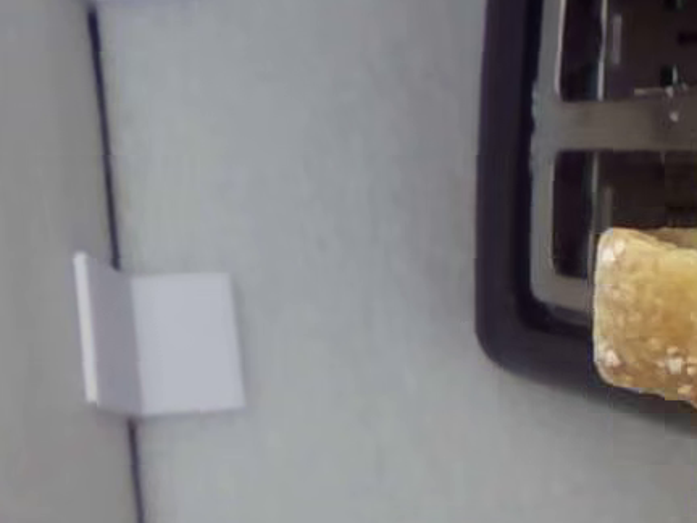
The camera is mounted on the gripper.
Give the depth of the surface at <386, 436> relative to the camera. 64 cm
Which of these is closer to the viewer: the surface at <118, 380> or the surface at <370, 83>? the surface at <118, 380>
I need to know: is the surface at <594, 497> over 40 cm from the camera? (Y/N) Y
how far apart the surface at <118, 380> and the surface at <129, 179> 12 cm
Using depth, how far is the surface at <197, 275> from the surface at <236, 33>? 14 cm
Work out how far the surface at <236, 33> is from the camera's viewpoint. 68 cm
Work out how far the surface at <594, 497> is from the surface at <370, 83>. 25 cm
